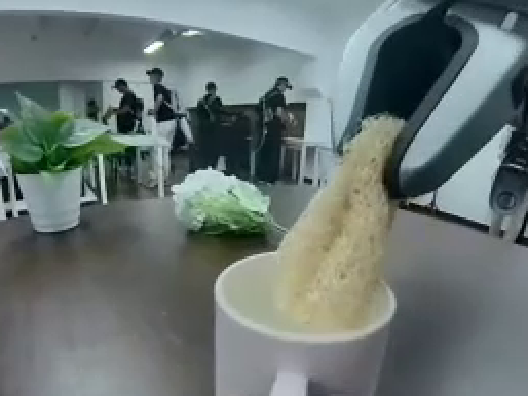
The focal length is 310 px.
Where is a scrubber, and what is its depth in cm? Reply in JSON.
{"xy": [346, 239], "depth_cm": 12.3}
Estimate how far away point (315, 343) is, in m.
0.119
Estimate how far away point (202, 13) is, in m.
3.267
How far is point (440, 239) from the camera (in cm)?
53.8
